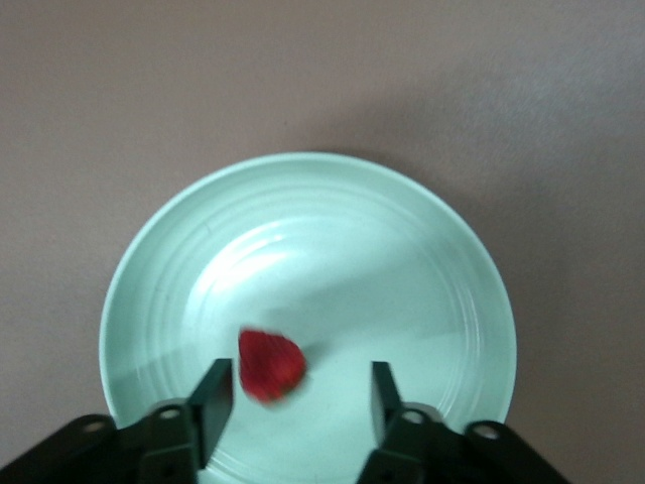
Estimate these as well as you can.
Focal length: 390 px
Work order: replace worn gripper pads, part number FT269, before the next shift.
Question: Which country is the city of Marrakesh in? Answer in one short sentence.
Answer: Marrakesh is in Morocco.

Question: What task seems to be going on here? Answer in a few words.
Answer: Picking up or placing a strawberry

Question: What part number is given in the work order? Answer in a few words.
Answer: FT269

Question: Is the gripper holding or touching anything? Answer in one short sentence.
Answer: The gripper's jaws are open and don't appear to be holding anything.

Question: What planar nudge makes the fingers point straight at the blurred red strawberry near (271, 364)?
Answer: 14 mm left, 9 mm up

Question: The plate near (334, 231): offset from the fingertips, in the hand frame?
Answer: 14 mm right, 67 mm up, 39 mm forward

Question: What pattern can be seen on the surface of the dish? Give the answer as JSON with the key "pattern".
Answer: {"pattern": "concentric rings"}

